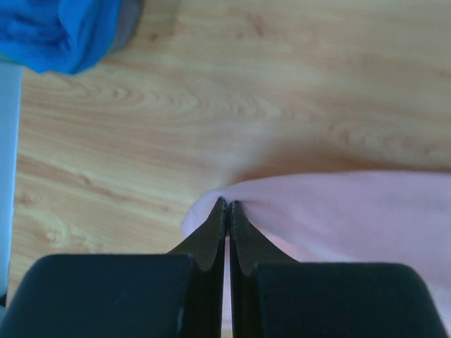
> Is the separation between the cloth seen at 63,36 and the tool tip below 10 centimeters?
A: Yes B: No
B
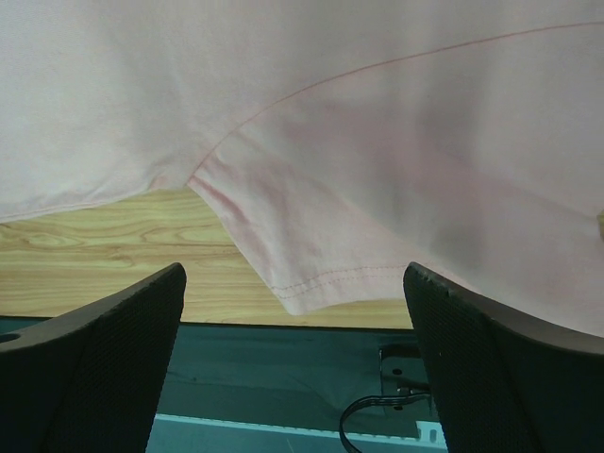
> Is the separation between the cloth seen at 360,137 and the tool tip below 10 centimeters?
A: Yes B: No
A
